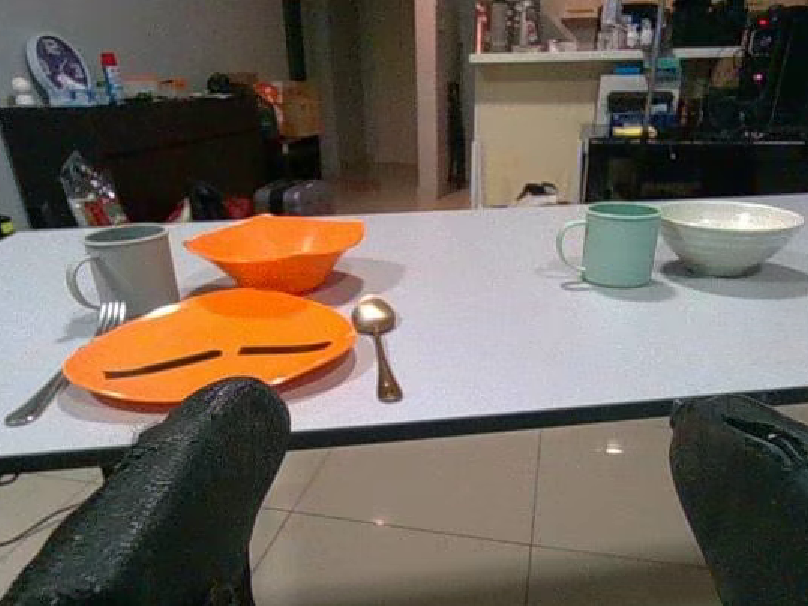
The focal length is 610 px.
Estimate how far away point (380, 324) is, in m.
0.549
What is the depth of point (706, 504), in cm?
8.8
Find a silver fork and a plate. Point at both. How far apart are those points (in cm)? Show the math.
Silver fork: at (113, 311), depth ≈ 57.3 cm
Plate: at (269, 336), depth ≈ 53.0 cm
Difference across the image ≈ 16.1 cm
Depth difference = 57.3 - 53.0 = 4.3 cm
Distance = sqrt(difference across the image^2 + depth difference^2) = sqrt(16.1^2 + 4.3^2) = 16.7 cm
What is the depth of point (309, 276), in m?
0.637
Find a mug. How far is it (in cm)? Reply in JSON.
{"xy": [622, 228], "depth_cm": 61.6}
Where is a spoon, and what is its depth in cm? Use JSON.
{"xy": [372, 315], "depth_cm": 55.4}
